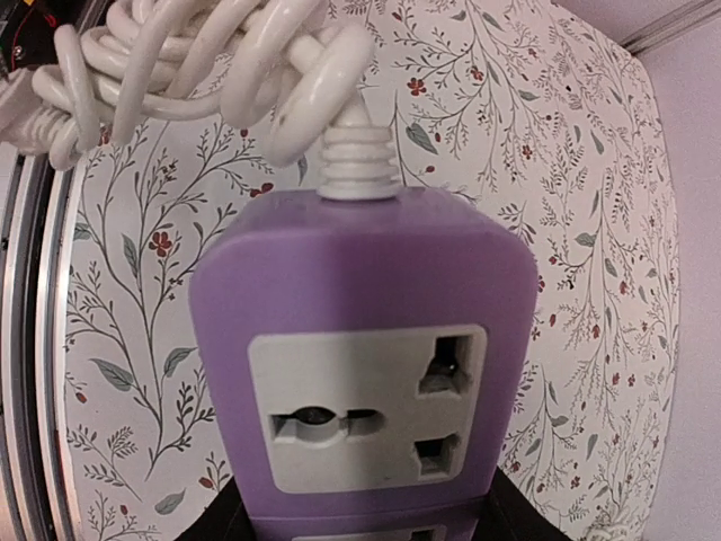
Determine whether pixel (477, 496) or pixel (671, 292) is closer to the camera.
pixel (477, 496)

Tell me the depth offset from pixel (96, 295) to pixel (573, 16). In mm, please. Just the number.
197

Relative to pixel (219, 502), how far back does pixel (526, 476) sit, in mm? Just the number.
247

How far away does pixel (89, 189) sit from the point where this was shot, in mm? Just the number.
214

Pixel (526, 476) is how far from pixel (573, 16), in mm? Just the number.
586

